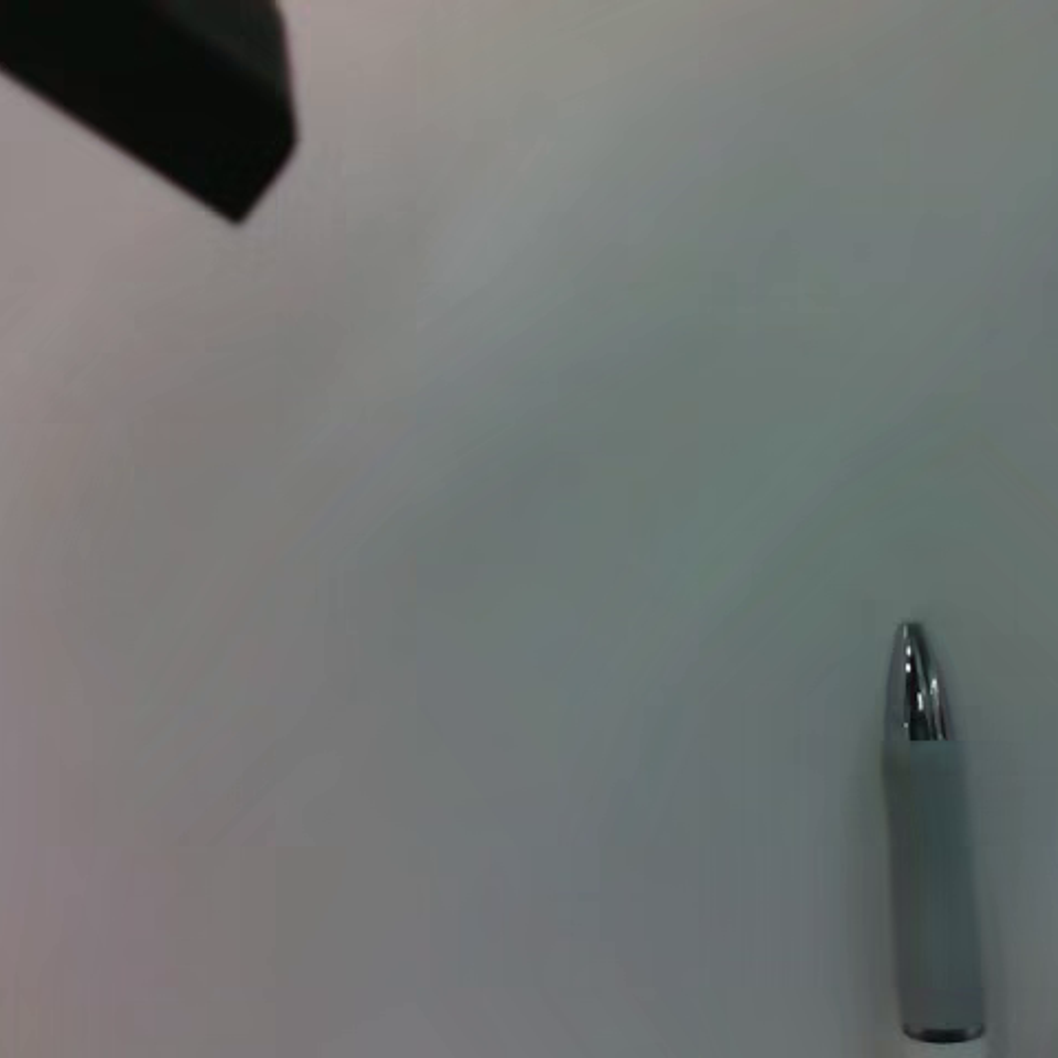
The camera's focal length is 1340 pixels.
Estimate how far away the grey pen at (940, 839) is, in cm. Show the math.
True size ≈ 1.2 cm
Opposite edges: (890, 843), (971, 837)
Size in the image = √((971 - 890)² + (843 - 837)²) = 81 px
Depth = focal length · true size / size in the image = 1340 · 1.2 / 81 = 19.9 cm
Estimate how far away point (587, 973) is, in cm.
20.2
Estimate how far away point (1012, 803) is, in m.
0.193
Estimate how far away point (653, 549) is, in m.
0.202
